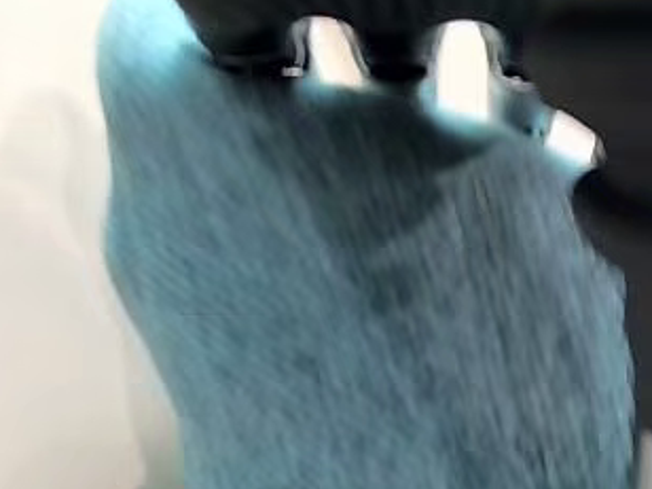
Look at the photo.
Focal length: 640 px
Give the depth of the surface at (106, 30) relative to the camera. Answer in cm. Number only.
11.2
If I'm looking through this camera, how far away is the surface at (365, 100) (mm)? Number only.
92
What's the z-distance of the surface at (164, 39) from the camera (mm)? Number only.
103
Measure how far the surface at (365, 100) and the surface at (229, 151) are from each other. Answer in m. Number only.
0.019
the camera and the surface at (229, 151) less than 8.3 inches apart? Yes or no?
Yes
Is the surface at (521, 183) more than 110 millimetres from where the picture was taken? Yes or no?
No
